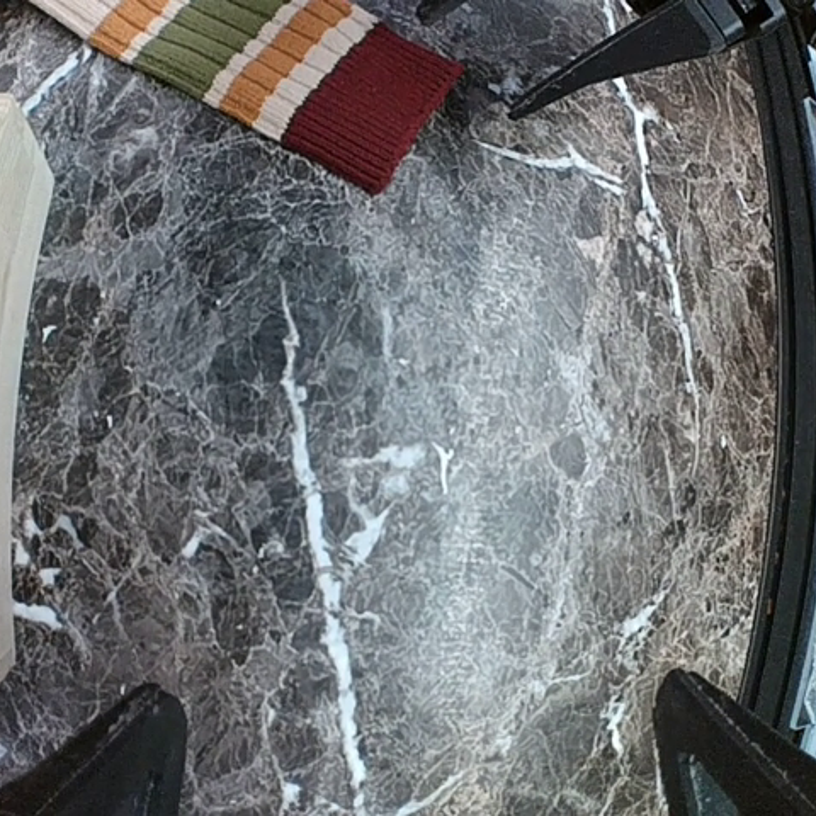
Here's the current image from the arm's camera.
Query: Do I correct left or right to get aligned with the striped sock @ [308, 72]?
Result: Left.
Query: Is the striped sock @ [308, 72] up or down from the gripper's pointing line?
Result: Up.
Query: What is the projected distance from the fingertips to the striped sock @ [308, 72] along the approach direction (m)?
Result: 0.155 m.
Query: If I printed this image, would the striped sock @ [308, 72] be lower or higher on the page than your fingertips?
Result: Higher.
